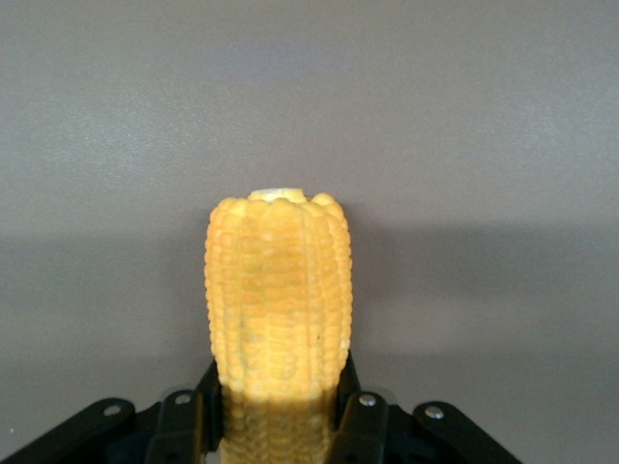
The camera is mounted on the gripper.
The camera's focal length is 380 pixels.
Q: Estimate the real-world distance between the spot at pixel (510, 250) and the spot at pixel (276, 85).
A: 11.6 centimeters
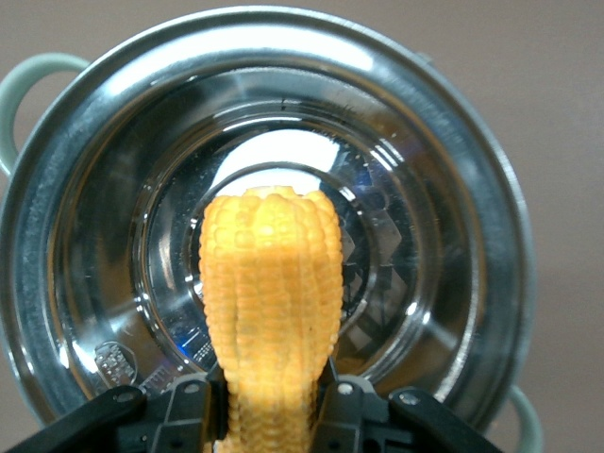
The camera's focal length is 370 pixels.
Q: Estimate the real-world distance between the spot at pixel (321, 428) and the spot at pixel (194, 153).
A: 16.5 centimeters
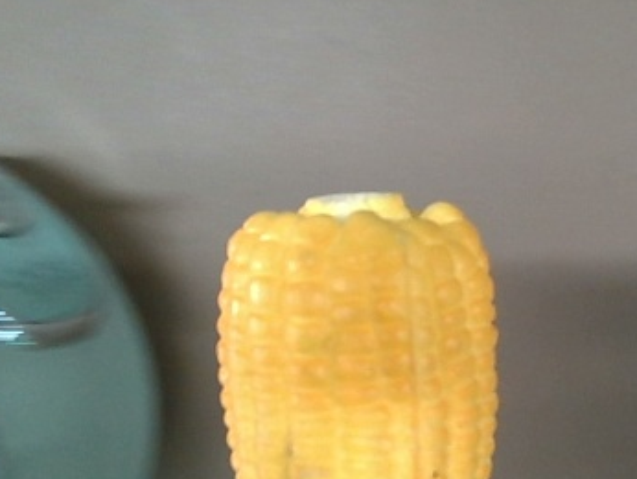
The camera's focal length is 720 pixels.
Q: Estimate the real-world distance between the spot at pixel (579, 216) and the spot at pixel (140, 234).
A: 21.4 centimeters
